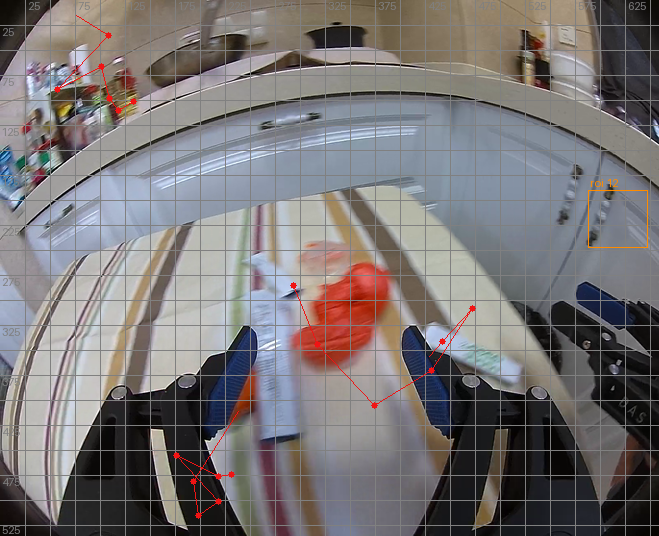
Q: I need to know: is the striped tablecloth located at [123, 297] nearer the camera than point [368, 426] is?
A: No.
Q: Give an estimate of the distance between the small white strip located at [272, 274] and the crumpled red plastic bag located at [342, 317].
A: About 11.0 centimeters.
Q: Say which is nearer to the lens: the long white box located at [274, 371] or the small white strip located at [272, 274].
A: The long white box.
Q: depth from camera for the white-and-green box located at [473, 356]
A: About 16.4 centimeters.
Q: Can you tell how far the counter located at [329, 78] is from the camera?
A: About 38.5 centimeters.
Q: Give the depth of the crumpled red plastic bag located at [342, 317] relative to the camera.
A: About 17.7 centimeters.
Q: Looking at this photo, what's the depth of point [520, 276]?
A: About 47.8 centimeters.
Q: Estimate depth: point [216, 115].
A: About 37.0 centimeters.
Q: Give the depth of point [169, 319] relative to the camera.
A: About 23.2 centimeters.
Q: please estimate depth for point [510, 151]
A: About 40.1 centimeters.
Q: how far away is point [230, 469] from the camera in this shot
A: About 12.3 centimeters.
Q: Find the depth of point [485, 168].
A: About 49.7 centimeters.
